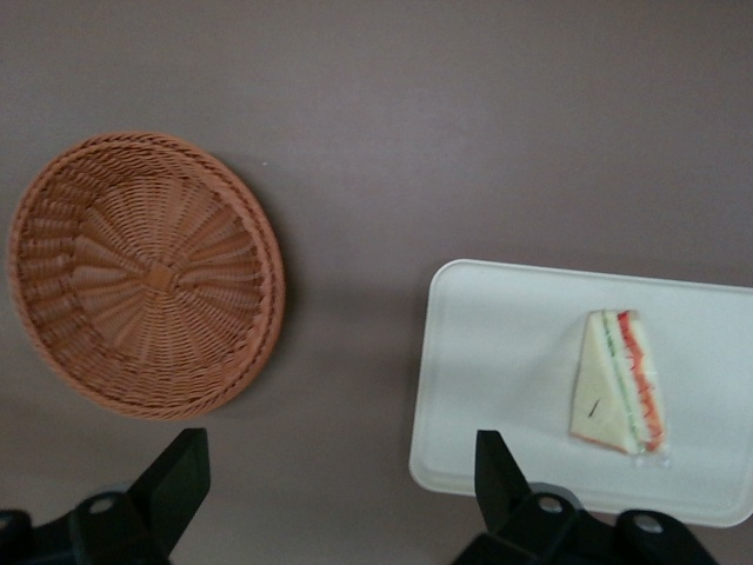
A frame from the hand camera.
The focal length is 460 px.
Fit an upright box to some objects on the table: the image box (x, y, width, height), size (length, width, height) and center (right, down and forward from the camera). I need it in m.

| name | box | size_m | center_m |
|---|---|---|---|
| brown wicker basket | [9, 132, 276, 287] | [0.283, 0.279, 0.061] | [-0.231, -0.003, 0.481] |

